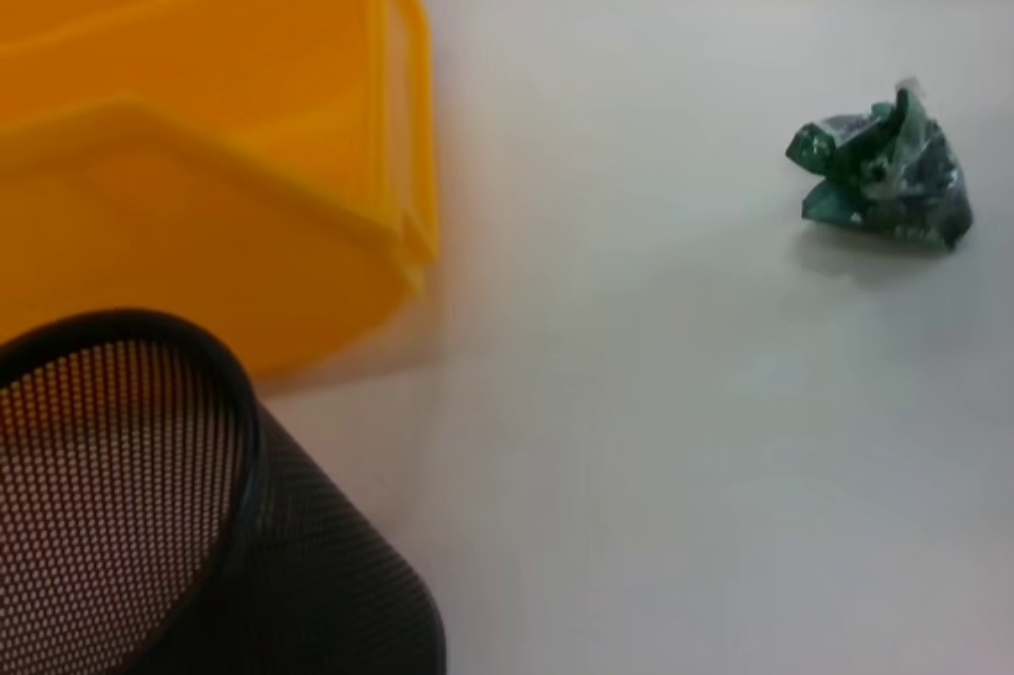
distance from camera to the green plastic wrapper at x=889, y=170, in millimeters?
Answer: around 281 mm
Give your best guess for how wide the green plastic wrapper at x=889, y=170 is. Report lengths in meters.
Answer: around 0.041 m
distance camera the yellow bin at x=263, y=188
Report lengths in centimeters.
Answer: around 25.3 cm
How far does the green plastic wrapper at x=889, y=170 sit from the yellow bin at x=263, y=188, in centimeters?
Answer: around 15.7 cm
